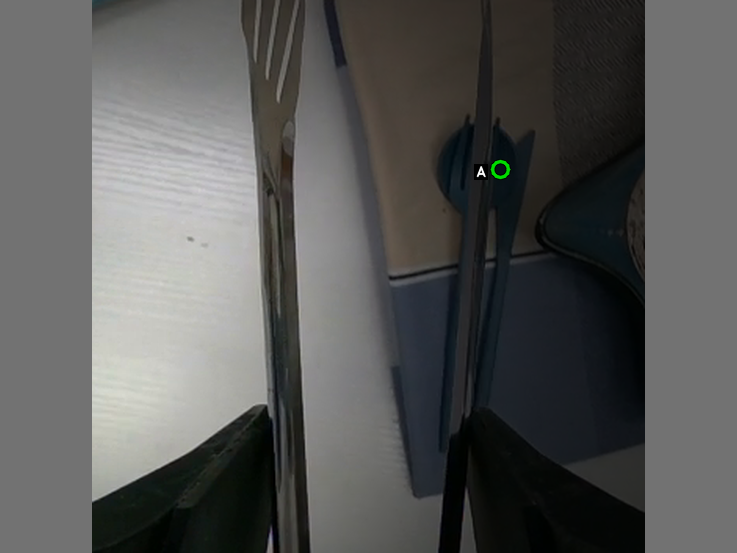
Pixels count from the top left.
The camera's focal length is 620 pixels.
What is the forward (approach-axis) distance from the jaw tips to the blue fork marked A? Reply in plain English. Projected onto the approach axis, the distance from the fingertips to the blue fork marked A comes to 18.8 cm.
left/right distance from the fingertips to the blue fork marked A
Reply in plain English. I need to move sideways to line up with the blue fork marked A, and the move is 5.9 cm right.
